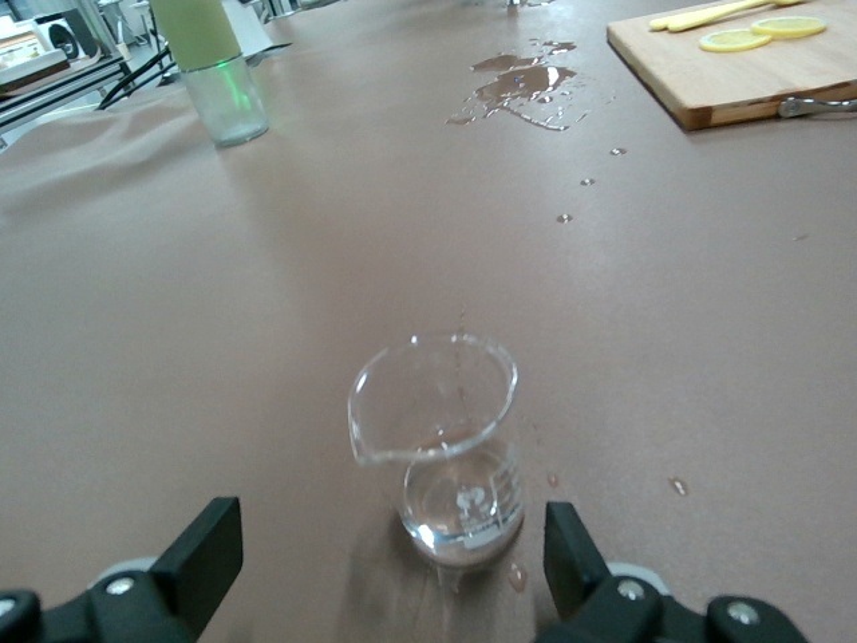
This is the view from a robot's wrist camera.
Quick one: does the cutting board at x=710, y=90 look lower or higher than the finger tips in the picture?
Higher.
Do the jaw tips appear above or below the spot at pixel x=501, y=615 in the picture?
Above.
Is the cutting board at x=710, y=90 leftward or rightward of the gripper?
Right!
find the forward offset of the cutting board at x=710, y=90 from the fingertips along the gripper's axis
Roughly 0.250 m.
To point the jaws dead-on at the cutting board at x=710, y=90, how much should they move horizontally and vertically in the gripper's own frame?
Right by 0.225 m, then up by 0.209 m.
